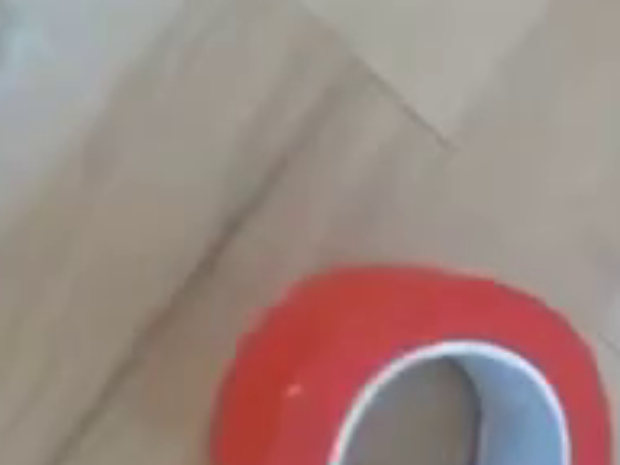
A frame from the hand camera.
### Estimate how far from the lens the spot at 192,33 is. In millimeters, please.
157 millimeters

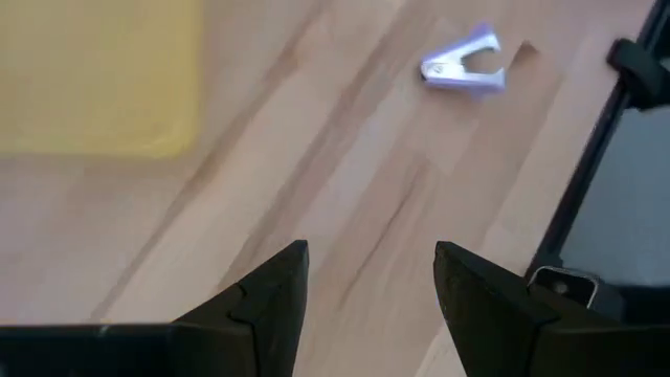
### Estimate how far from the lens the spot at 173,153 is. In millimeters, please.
194 millimeters

